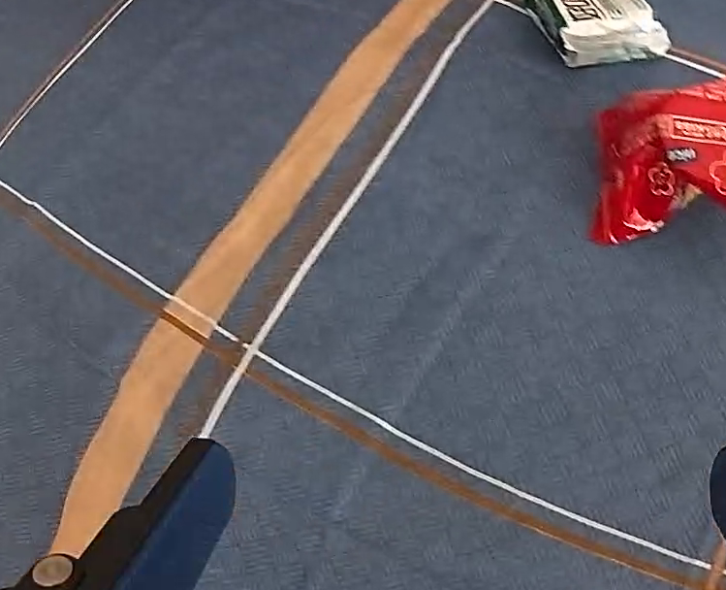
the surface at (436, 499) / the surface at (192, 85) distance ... 237 millimetres.
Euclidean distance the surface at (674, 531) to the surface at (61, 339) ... 259 millimetres.
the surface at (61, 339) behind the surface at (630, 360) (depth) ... 44 millimetres.
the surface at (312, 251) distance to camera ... 241 millimetres.
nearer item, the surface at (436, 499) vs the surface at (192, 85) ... The surface at (436, 499).
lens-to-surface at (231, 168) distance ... 267 millimetres.
